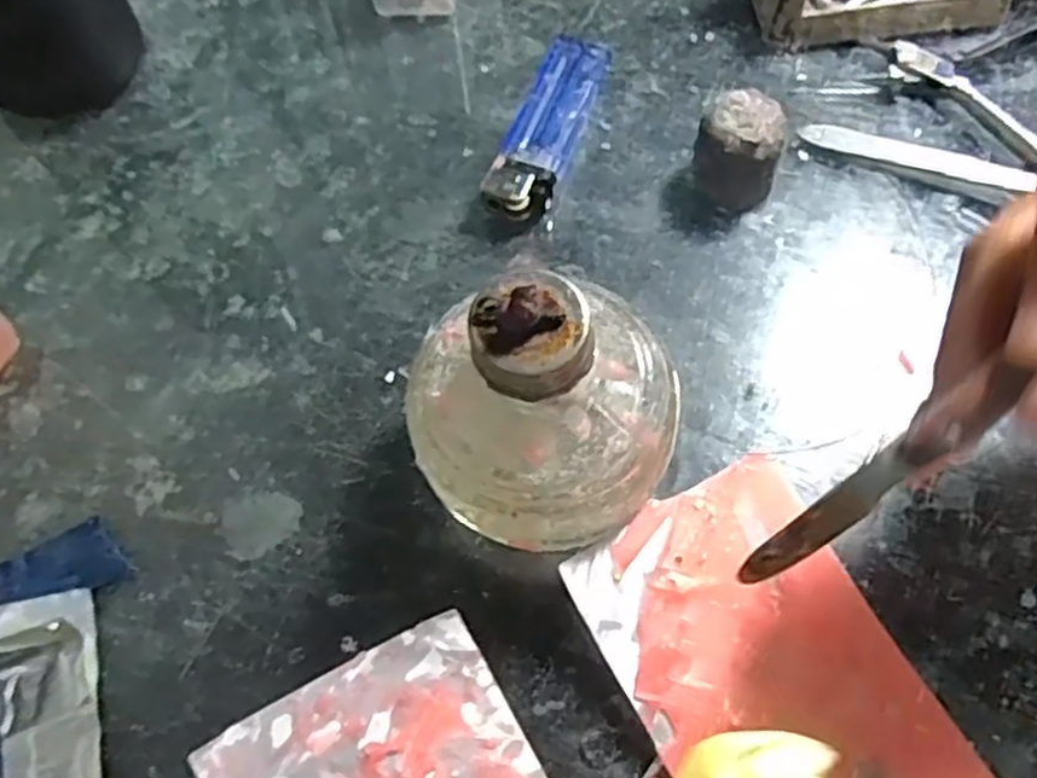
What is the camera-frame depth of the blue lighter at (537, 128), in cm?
30.2
